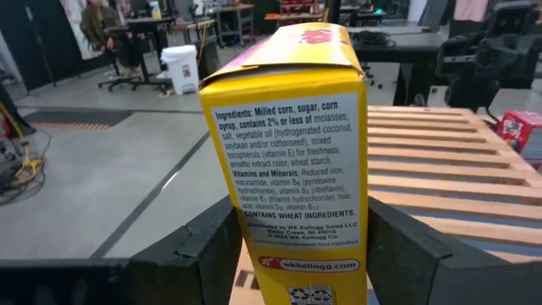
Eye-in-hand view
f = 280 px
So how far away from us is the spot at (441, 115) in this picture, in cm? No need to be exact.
I'd estimate 37 cm.
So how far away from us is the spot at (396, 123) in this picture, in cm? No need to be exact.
I'd estimate 35 cm.
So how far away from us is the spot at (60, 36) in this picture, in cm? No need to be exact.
I'd estimate 427 cm.
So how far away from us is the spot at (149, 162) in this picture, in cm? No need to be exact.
I'd estimate 226 cm.
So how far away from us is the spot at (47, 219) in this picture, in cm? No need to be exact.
I'd estimate 171 cm.
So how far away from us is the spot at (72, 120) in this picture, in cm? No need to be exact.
I'd estimate 312 cm.
